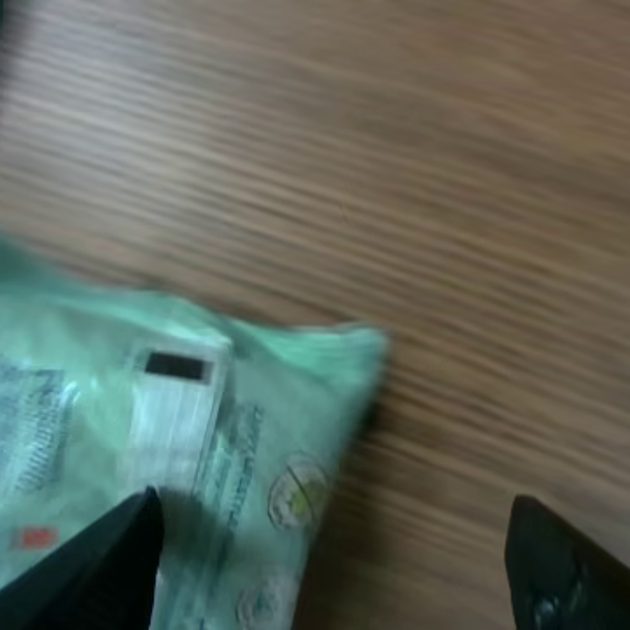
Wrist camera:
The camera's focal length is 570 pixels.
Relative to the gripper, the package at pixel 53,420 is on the left.
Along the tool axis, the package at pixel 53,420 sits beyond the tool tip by 0.9 centimetres.
